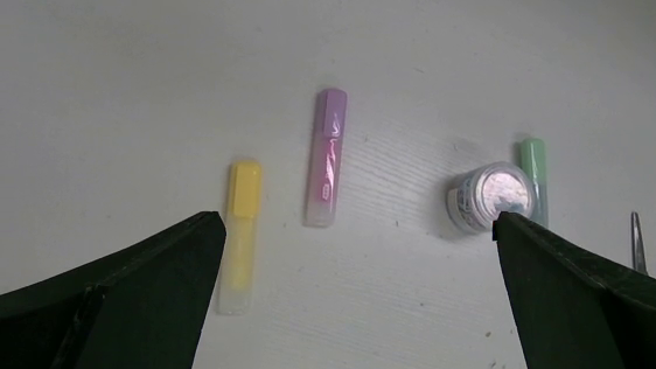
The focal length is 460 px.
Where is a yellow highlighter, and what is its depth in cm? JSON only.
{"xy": [245, 190], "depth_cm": 35.7}
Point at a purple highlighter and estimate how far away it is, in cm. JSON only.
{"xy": [333, 99], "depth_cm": 39.4}
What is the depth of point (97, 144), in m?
0.342
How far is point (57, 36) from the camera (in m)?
0.347
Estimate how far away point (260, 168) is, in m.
0.368
